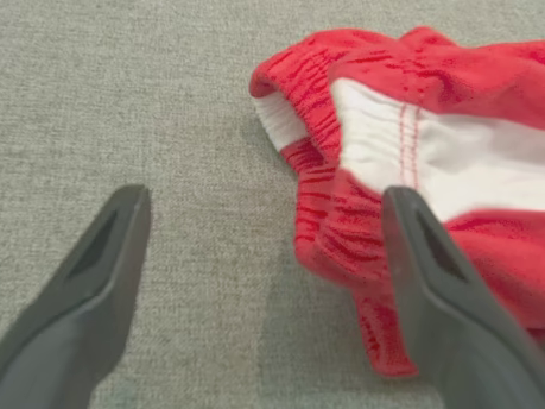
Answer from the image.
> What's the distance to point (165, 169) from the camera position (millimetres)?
approx. 177mm
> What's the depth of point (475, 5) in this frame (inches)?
approx. 11.0in
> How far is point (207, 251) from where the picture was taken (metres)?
approx. 0.162m
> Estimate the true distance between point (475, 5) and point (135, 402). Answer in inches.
approx. 9.5in
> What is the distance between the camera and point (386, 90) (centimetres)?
approx. 15.5cm
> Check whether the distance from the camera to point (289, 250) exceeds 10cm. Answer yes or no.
yes
